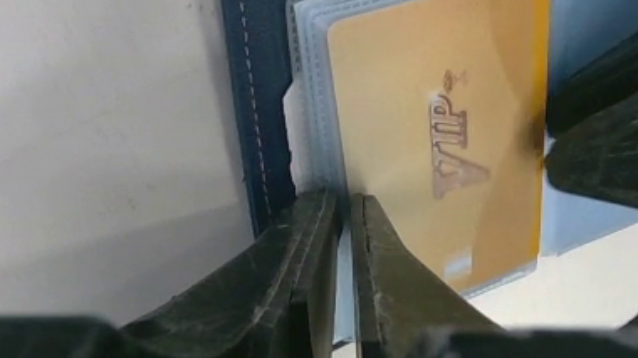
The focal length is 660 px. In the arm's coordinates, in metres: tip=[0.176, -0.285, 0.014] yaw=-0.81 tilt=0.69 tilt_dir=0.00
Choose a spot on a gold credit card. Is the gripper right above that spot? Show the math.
Gold credit card: pixel (440, 76)
Going straight down, the gripper lands at: (325, 187)
Gap right in the picture ≈ 0.025 m
Gap up in the picture ≈ 0.026 m
Picture right, in the arm's axes = (cos(yaw), sin(yaw)) = (cos(-0.81), sin(-0.81)) = (0.689, -0.724)
Picture up, in the arm's axes = (-sin(yaw), cos(yaw)) = (0.724, 0.689)
Move = gap right · picture right + gap up · picture up = 0.025 · (0.689, -0.724) + 0.026 · (0.724, 0.689) = (0.036, 0.000) m
Target = tip + move = (0.176, -0.285) + (0.036, 0.000) = (0.212, -0.285) m
Distance to move = √(0.036² + 0.000²) = 0.036 m
Lined up (within 0.02 m)? 0.036 ≥ 0.02, so no
